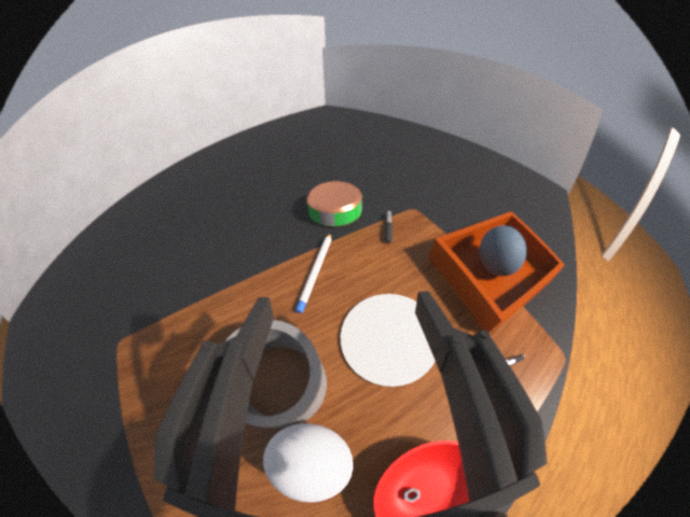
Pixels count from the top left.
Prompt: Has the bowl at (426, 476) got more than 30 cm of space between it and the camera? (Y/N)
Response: N

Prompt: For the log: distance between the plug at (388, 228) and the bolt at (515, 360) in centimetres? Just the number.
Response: 23.9

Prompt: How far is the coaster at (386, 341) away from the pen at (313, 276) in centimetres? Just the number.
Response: 11.4

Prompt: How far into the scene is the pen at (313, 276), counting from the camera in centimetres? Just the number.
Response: 27.4

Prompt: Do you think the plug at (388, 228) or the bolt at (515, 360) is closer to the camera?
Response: bolt

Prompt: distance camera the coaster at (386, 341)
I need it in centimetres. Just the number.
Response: 22.2

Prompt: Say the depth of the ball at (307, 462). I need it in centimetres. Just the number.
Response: 10.4

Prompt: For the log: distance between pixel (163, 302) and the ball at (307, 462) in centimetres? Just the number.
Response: 29.0

